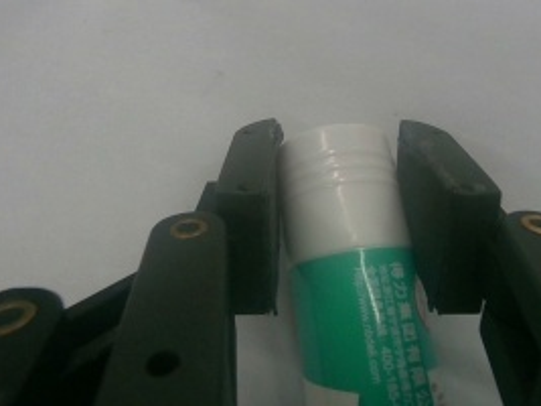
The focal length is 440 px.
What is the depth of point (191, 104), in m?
0.121
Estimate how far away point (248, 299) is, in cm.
7.7
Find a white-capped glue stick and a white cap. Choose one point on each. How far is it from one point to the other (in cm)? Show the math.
White-capped glue stick: at (369, 360), depth: about 7.4 cm
White cap: at (341, 212), depth: about 8.5 cm
Difference in the image plane: about 2.4 cm
Depth difference = 8.5 - 7.4 = 1.1 cm
Total distance = sqrt(difference in the image plane^2 + depth difference^2) = sqrt(2.4^2 + 1.1^2) = 2.6 cm
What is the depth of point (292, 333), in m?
0.098
